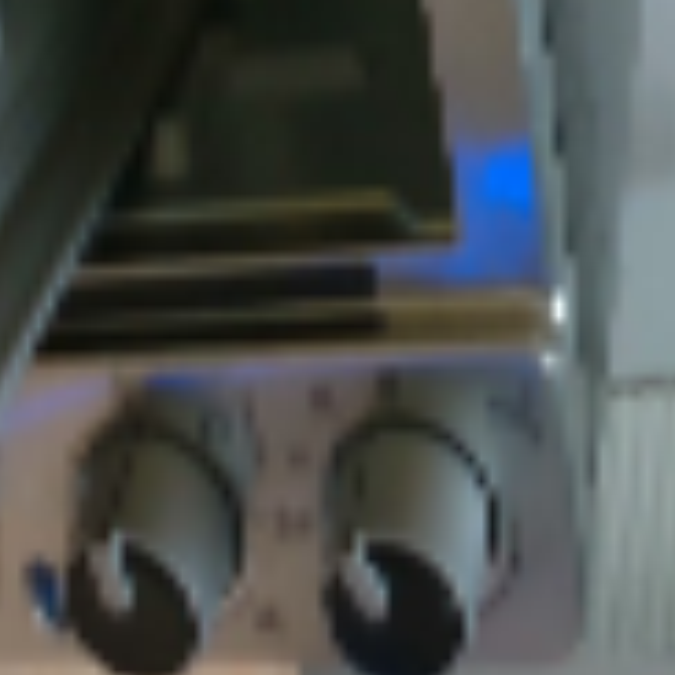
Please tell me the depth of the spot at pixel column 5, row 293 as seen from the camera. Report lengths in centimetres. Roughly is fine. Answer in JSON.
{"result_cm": 28}
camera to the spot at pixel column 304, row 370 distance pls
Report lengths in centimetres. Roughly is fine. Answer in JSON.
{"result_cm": 29}
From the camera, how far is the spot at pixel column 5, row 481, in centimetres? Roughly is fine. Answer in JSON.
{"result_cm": 32}
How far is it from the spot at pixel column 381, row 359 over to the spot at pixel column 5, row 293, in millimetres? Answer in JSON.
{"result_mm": 75}
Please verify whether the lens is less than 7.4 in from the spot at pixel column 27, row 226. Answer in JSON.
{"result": false}
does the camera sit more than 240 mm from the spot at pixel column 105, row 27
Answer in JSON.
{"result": true}
